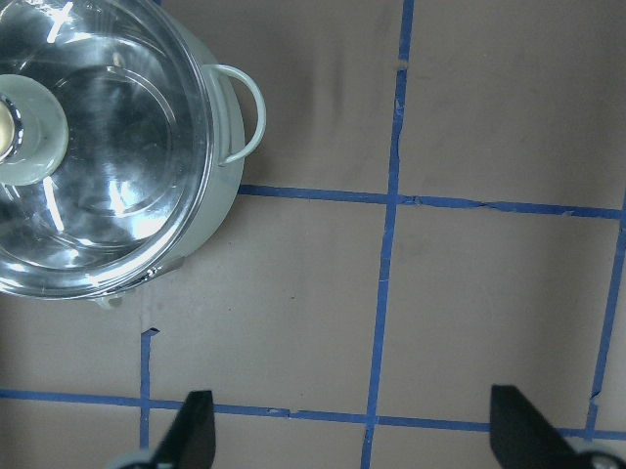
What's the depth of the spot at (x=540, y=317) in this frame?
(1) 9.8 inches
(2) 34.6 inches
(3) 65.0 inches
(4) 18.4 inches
4
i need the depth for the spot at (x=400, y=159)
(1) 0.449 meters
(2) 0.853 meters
1
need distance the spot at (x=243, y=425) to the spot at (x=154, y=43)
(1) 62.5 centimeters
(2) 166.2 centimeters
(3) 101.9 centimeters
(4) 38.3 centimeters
4
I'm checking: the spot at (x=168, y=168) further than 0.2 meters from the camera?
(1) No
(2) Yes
2
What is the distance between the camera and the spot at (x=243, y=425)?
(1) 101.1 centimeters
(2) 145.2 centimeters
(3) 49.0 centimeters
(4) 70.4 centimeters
3
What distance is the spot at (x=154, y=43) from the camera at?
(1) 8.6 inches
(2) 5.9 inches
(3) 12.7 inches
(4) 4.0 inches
3
